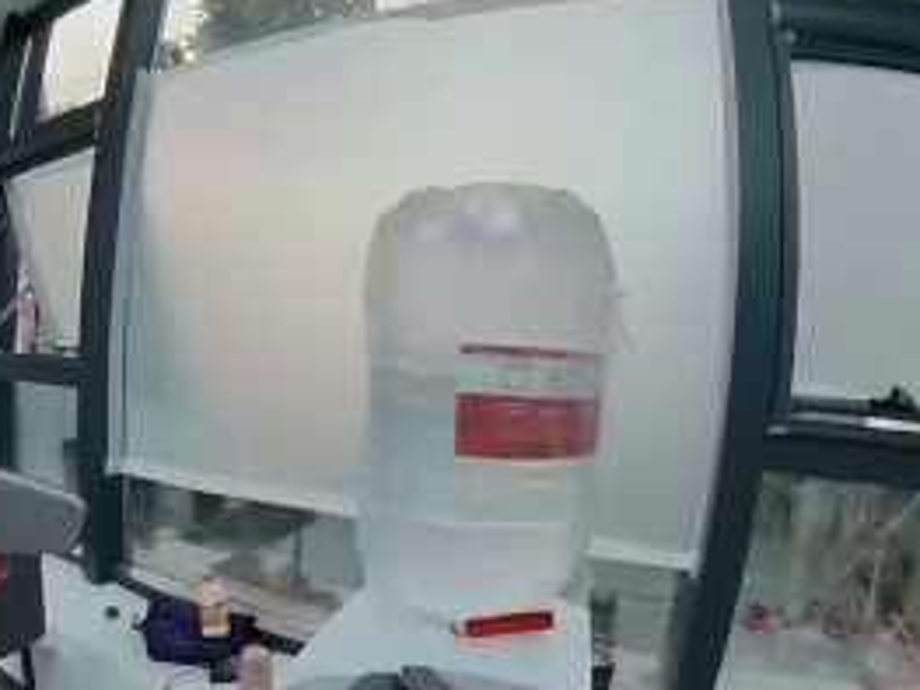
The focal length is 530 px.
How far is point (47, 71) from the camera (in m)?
1.664
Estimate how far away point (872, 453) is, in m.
0.761
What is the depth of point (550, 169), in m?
1.001
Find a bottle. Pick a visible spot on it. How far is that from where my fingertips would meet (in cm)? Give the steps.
Where the fingertips would meet: pixel (366, 660), depth: about 10.7 cm
Bottle: pixel (487, 281), depth: about 45.2 cm
Forward = object depth - fingertip depth = 45.2 - 10.7 = 34.5 cm
Right of the fingertips: about 8.4 cm
Down from the fingertips: about -16.7 cm
Distance = sqrt(forward^2 + right^2 + down^2) = sqrt(34.5^2 + 8.4^2 + (-16.7)^2) = 39.2 cm
